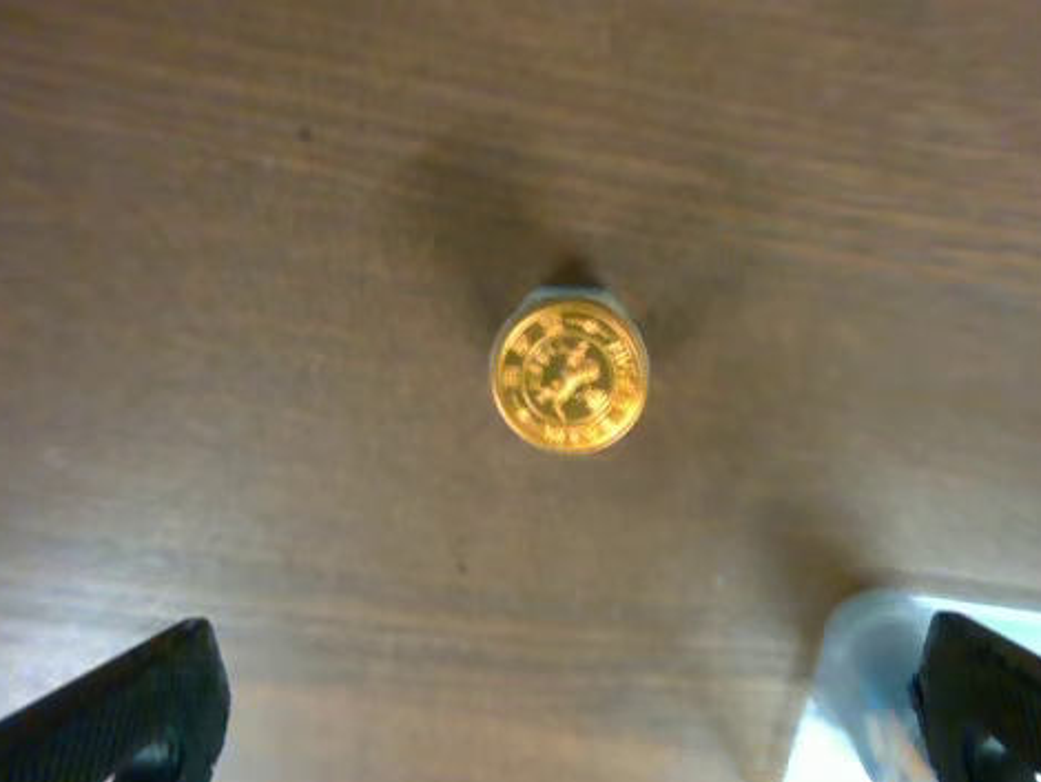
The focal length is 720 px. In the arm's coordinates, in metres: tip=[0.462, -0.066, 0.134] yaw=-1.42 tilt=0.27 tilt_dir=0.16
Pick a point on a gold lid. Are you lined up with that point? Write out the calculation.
Gold lid: pixel (568, 357)
Where the gripper would land: (576, 463)
Gap right in the picture: about -0.003 m
Gap up in the picture: about 0.028 m
Picture right, in the arm's axes = (cos(yaw), sin(yaw)) = (cos(-1.42), sin(-1.42)) = (0.150, -0.989)
Picture up, in the arm's axes = (-sin(yaw), cos(yaw)) = (0.989, 0.150)
Move = gap right * picture right + gap up * picture up = -0.003 * (0.150, -0.989) + 0.028 * (0.989, 0.150) = (0.027, 0.007) m
Goal = tip + move = (0.462, -0.066) + (0.027, 0.007) = (0.489, -0.059) m
Length of the move = sqrt(0.027^2 + 0.007^2) = 0.028 m
Lined up (within 0.02 m)? 0.028 >= 0.02, so no
